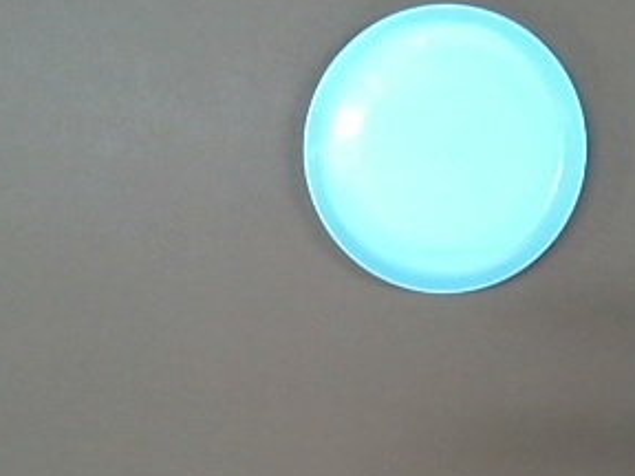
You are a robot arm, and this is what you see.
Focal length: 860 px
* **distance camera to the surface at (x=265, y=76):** 0.60 m
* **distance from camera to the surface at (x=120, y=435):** 0.63 m
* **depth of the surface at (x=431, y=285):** 0.58 m
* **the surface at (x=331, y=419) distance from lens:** 0.61 m
